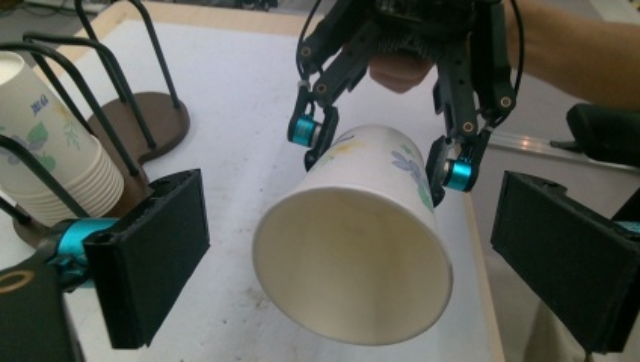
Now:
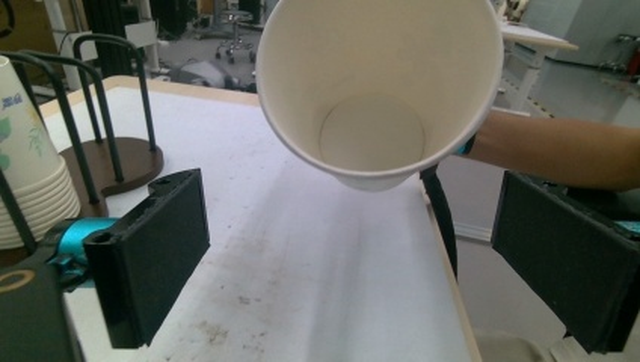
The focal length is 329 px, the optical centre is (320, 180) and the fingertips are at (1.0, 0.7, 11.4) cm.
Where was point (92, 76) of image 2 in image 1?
[101, 49]
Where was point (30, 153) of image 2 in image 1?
[70, 148]
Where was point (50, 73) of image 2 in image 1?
[63, 63]
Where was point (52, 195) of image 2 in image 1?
[98, 180]
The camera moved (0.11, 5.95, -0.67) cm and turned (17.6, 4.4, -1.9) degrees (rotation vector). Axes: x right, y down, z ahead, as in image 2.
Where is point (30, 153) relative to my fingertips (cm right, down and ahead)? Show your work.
Match in image 1: (70, 148)
Lens distortion: small
Corrected for the turn = (70, 148) rotated by (-17.6, -4.4, 1.9) degrees = (23, 242)
Shift in y = 242 - 153 = 89 px
Pixels from centre = 242 - 180 = 62 px
Depth = (focal length * move down - pixels from centre * move ahead) / shift = (329 * 5.95 - 62 * (-0.67)) / 89 = (1957.55 - (-41.54)) / 89 = 1999.09 / 89 = 22.5 cm
Right of the camera: about -20.0 cm
Down from the camera: about -1.9 cm
Offset = (right, down, depth) - fingertips = (-20.0, -1.9, 22.5) - (1.0, 0.7, 11.4) = (-21.0, -2.6, 11.1) cm
Between the fingers? no
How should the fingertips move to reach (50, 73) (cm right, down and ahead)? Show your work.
Match in image 1: (63, 63)
Lens distortion: small
Corrected for the turn = (63, 63) rotated by (-17.6, -4.4, 1.9) degrees = (41, 156)
Shift in y = 156 - 73 = 83 px
Pixels from centre = 156 - 180 = -24 px
Depth = (focal length * move down - pixels from centre * move ahead) / shift = (329 * 5.95 - (-24) * (-0.67)) / 83 = (1957.55 - 16.08) / 83 = 1941.47 / 83 = 23.4 cm
Right of the camera: about -19.4 cm
Down from the camera: about -7.8 cm
Offset = (right, down, depth) - fingertips = (-19.4, -7.8, 23.4) - (1.0, 0.7, 11.4) = (-20.4, -8.5, 12.0) cm
Between the fingers? no
